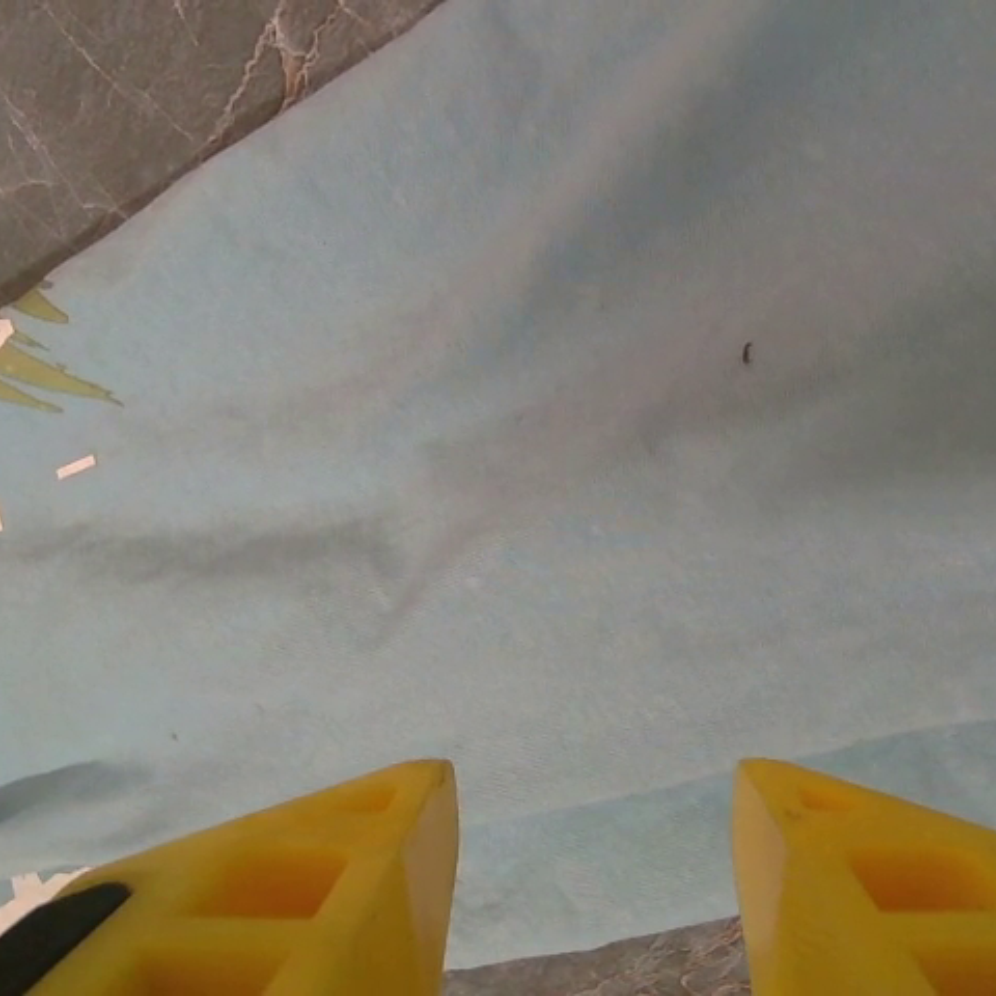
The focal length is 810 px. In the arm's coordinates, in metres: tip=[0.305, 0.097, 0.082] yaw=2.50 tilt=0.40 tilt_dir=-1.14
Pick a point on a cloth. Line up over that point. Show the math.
Cloth: pixel (606, 457)
Spot straight below the gripper: (717, 592)
Offset right in the picture: about -0.022 m
Offset up in the picture: about 0.025 m
Picture right, in the arm's axes = (cos(yaw), sin(yaw)) = (cos(2.50), sin(2.50)) = (-0.801, 0.598)
Picture up, in the arm's axes = (-sin(yaw), cos(yaw)) = (-0.598, -0.801)
Move = offset right * picture right + offset up * picture up = -0.022 * (-0.801, 0.598) + 0.025 * (-0.598, -0.801) = (0.003, -0.033) m
New position = tip + move = (0.305, 0.097) + (0.003, -0.033) = (0.308, 0.064) m
Length of the move = sqrt(0.003^2 + (-0.033)^2) = 0.033 m
Lined up before moving (within 0.02 m)? 0.033 >= 0.02, so no
